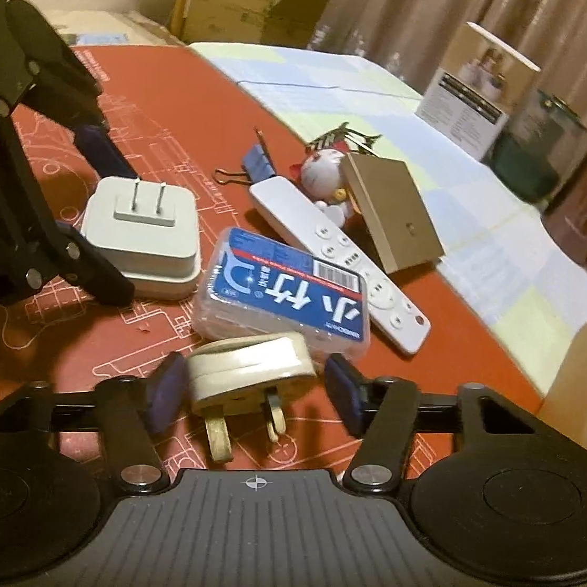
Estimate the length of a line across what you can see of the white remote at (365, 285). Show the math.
Physical span ≈ 14.3 cm
Endpoints: (258, 182), (423, 341)
Apparent span = √((423 − 258)² + (341 − 182)²) = 229 px
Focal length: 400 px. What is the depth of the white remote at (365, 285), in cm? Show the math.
Depth = focal length × physical span ÷ apparent span = 400 × 14.3 ÷ 229 = 25.0 cm
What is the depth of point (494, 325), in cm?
26.4
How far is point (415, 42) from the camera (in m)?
1.315
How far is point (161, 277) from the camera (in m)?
0.180
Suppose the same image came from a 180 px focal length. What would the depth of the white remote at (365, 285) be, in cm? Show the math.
Depth = focal length × physical span ÷ apparent span = 180 × 14.3 ÷ 229 = 11.2 cm
